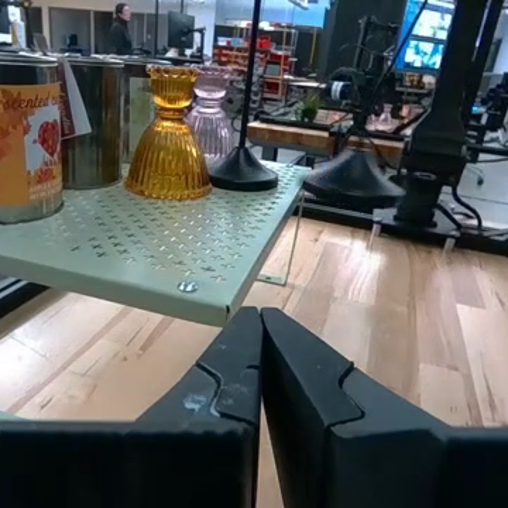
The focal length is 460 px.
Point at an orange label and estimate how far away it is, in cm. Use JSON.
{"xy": [19, 106], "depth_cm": 24.7}
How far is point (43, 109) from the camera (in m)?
0.259
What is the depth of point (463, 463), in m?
0.035
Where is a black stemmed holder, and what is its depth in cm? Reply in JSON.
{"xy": [240, 174], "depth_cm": 37.9}
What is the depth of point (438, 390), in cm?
37.3
